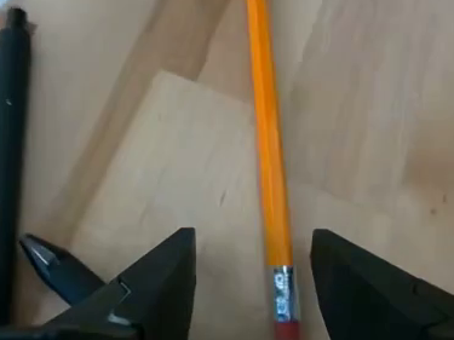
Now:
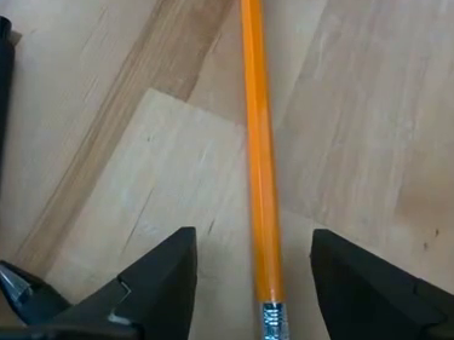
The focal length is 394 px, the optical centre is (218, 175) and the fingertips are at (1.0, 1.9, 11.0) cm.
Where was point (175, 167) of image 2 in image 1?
[186, 145]
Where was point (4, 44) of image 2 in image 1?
[21, 34]
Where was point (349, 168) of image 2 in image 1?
[355, 139]
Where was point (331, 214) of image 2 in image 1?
[338, 184]
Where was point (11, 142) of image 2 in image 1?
[32, 126]
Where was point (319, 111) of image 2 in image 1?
[324, 86]
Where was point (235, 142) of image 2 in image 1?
[243, 119]
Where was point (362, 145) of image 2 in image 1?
[368, 116]
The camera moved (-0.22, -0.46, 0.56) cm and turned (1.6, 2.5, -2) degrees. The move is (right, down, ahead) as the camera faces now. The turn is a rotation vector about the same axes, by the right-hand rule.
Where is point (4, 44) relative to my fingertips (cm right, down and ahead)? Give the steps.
Match in image 1: (21, 34)
Lens distortion: small
Corrected for the turn = (21, 34) rotated by (-1.6, -2.5, 2) degrees = (6, 36)
Disparity in y = 36 - 44 = -8 px, too small to triangulate
Depth ≈ 11.8 cm
Right of the camera = (x - centre x) × depth / focal length = (4 - 218) × 11.8 / 394 = -6.4 cm
Down from the camera = (y - centre y) × depth / focal length = (44 - 175) × 11.8 / 394 = -3.9 cm
From the fingertips = (right, down, depth) - fingertips = (-6.4, -3.9, 11.8) - (1.0, 1.9, 11.0) = (-7.4, -5.8, 0.8) cm
Between the fingers? no
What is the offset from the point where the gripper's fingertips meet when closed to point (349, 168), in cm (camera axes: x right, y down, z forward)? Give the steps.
Match in image 1: (355, 139)
Lens distortion: small
Corrected for the turn = (355, 139) rotated by (-1.6, -2.5, 2) degrees = (337, 155)
Disparity in y = 155 - 168 = -13 px
Pixels from centre = 155 - 175 = -20 px
Depth = (focal length × move down - pixels from centre × move ahead) / disparity = (394 × (-0.46) - (-20) × 0.56) / (-13) = (-181.24 - (-11.2)) / (-13) = -170.04 / (-13) = 13.1 cm
Right of the camera = (x - centre x) × depth / focal length = (349 - 218) × 13.1 / 394 = 4.4 cm
Down from the camera = (y - centre y) × depth / focal length = (168 - 175) × 13.1 / 394 = -0.2 cm
From the fingertips = (right, down, depth) - fingertips = (4.4, -0.2, 13.1) - (1.0, 1.9, 11.0) = (3.4, -2.1, 2.1) cm
Between the fingers? no
